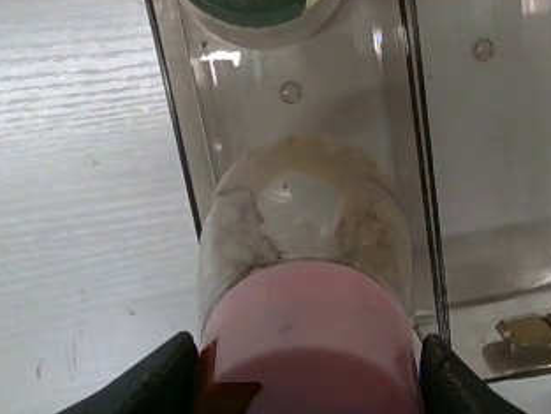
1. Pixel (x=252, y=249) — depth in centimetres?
17.3 cm.
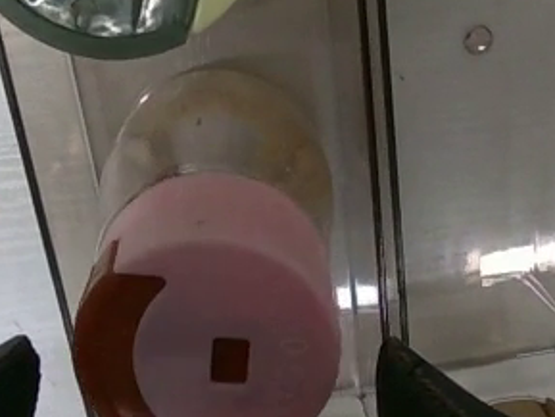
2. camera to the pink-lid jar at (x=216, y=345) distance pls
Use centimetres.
12.7 cm.
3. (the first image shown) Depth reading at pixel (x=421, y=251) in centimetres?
30.0 cm.
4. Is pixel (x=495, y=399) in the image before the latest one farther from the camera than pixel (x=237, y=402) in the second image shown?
No.
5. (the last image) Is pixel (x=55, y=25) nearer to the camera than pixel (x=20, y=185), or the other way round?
Pixel (x=55, y=25).
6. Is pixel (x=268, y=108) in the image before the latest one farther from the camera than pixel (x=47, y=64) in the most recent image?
Yes.
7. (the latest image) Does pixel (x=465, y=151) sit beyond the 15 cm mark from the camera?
Yes.
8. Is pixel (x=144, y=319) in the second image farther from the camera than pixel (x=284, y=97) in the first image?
No.
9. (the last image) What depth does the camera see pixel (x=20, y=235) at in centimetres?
23.3 cm.
